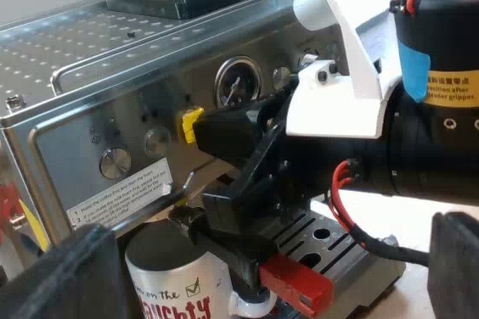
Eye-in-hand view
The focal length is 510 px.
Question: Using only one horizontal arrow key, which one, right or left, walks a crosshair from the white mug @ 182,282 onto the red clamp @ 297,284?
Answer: right

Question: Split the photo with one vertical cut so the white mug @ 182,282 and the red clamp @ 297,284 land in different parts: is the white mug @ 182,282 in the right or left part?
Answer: left

